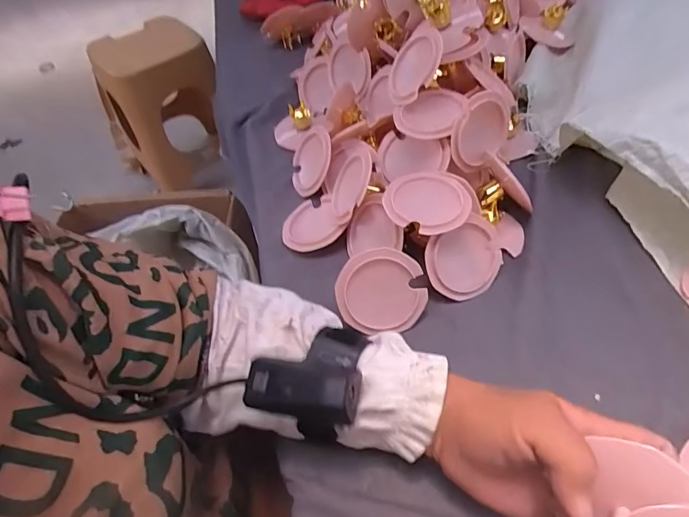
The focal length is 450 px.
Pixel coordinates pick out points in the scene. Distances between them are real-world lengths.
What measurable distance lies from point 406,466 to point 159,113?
4.689 feet

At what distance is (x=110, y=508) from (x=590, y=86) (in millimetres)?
557

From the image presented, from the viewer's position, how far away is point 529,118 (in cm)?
50.0

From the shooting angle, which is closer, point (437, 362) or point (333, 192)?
point (437, 362)

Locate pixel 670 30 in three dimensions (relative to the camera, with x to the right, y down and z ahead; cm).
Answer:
(35.2, -24.7, 46.8)

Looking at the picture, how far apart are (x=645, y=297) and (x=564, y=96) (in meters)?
0.267

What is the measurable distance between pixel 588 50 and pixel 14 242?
0.598 metres

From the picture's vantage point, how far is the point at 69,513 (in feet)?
0.689

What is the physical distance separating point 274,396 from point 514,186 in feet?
1.006

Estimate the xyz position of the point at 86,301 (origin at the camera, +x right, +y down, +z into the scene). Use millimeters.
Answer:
(-128, 21, 228)

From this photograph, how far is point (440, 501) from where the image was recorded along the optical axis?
0.302 meters

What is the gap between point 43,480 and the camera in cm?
20.6

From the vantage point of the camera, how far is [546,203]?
45.3 centimetres

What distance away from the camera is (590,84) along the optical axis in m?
0.480

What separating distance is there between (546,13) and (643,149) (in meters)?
0.295

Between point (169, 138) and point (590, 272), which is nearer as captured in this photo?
point (590, 272)

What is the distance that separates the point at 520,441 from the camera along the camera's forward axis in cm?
22.5

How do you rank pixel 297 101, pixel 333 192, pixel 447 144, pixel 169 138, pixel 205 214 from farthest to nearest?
pixel 169 138
pixel 205 214
pixel 297 101
pixel 333 192
pixel 447 144

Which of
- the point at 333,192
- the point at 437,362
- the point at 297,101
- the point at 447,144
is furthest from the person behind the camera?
the point at 297,101

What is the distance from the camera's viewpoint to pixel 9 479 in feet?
0.639

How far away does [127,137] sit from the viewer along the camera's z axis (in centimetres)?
148.9

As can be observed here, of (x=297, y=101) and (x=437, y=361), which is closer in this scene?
(x=437, y=361)

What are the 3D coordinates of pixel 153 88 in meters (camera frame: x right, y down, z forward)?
(-0.583, -0.520, 1.394)
